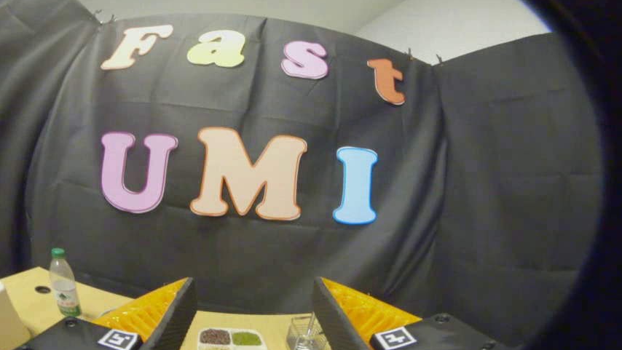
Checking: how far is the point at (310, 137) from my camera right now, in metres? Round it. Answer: 0.88
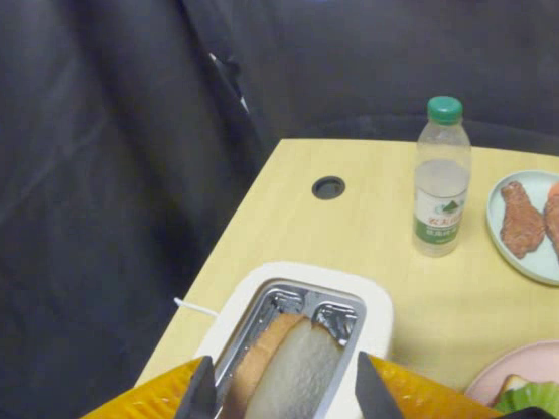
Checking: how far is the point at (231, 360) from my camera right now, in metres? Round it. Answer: 0.21
